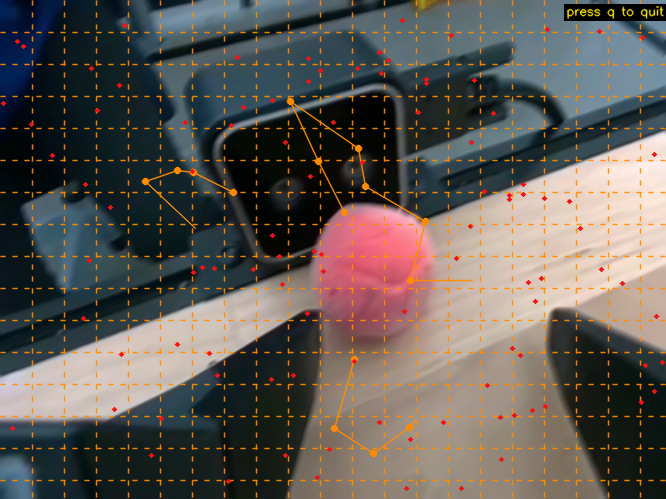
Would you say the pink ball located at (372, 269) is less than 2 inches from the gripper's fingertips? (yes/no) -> yes
